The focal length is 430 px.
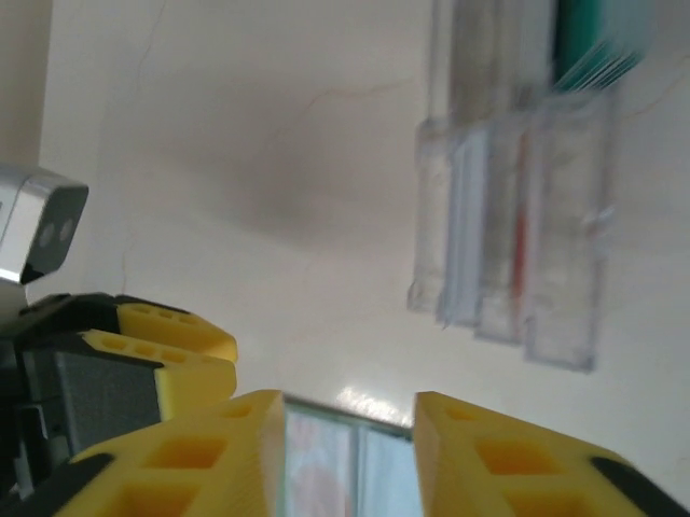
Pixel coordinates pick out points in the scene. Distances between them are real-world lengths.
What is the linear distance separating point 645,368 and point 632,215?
0.267 feet

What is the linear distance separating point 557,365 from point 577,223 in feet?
0.27

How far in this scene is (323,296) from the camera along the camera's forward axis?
0.32 meters

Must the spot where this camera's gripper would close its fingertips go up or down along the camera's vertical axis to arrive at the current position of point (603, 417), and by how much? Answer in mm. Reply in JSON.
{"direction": "down", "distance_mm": 55}

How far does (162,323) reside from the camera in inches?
8.37

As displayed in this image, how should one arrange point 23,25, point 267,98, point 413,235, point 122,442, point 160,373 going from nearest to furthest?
point 122,442 → point 160,373 → point 413,235 → point 267,98 → point 23,25

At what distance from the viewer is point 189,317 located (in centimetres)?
22.7

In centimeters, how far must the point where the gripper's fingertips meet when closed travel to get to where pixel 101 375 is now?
11.3

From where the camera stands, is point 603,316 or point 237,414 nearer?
point 237,414

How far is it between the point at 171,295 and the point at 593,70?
382 mm

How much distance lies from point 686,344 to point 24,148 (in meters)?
0.70

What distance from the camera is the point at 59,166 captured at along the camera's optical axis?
1.668 feet

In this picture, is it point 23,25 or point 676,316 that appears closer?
point 676,316

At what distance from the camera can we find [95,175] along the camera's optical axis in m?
0.47

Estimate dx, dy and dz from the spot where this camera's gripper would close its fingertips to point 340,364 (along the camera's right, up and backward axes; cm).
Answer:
(-0.3, -4.6, -22.4)

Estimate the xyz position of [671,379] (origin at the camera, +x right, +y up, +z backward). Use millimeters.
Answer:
(170, -63, -217)

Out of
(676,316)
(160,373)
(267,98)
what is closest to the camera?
(160,373)

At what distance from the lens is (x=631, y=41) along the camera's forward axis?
13.1cm

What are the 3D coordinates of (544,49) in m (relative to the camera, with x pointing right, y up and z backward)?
(0.074, 0.077, -0.153)

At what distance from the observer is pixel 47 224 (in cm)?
16.9

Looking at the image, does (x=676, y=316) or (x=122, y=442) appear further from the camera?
(x=676, y=316)

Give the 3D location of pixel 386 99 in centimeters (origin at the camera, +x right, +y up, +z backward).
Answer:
(3.0, 11.0, -29.2)

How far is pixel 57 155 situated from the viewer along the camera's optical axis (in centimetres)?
51.0

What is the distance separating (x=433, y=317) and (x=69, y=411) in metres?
0.20

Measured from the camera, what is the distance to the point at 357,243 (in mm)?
307

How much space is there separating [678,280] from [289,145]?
265 millimetres

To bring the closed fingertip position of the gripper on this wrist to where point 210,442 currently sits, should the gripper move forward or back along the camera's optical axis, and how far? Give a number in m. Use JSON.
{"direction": "back", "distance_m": 0.023}
